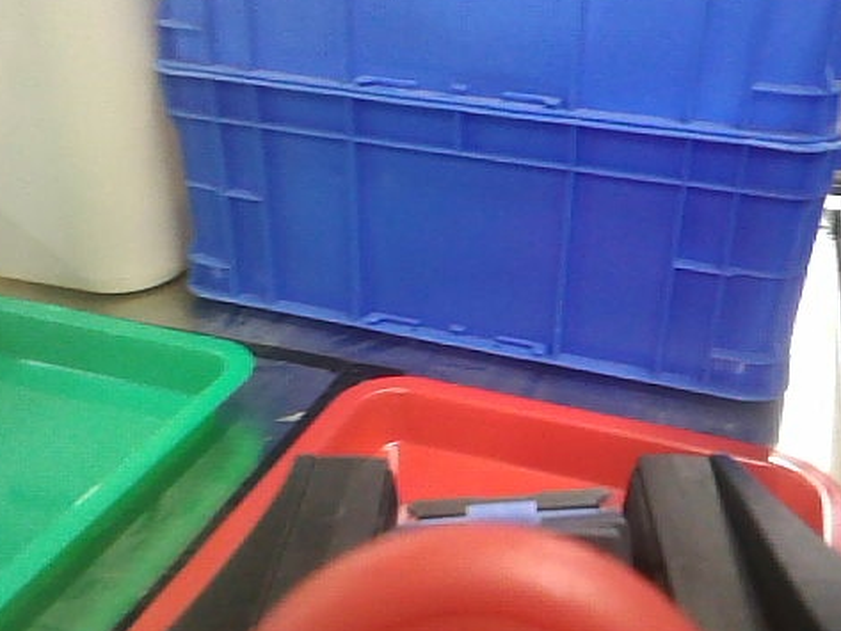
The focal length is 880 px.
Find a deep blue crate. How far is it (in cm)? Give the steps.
Position in the image: (614, 251)
Edges: (190, 202), (803, 269)
Span in pixels = √((803 - 190)² + (269 - 202)²) = 617 px
Actual span ≈ 39.0 cm
Depth = focal length × actual span / span in pixels = 880 × 39.0 / 617 = 55.6 cm
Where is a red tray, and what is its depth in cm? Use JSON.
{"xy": [452, 439], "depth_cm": 46.7}
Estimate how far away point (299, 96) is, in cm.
52.6
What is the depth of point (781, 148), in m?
0.45
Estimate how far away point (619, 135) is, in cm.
47.6
